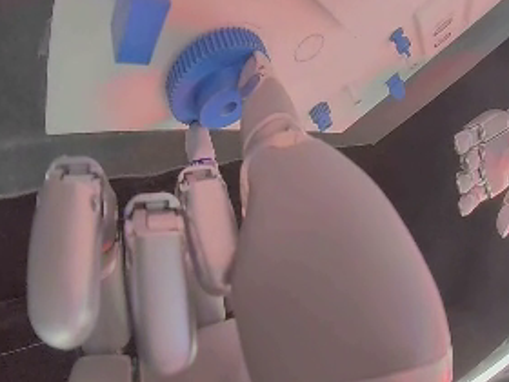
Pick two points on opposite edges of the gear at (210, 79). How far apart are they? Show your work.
Actual size ≈ 5.2 cm
Opposite edges: (191, 124), (233, 27)
Size in the image = √((233 − 191)² + (124 − 27)²) = 106 px
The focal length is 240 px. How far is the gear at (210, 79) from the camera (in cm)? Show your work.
Depth = focal length × actual size / size in the image = 240 × 5.2 / 106 = 11.8 cm
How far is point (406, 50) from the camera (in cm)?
18.8
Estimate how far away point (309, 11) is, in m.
0.128
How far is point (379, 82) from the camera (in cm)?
28.4
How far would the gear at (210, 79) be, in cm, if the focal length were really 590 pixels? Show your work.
Depth = focal length × actual size / size in the image = 590 × 5.2 / 106 = 28.9 cm
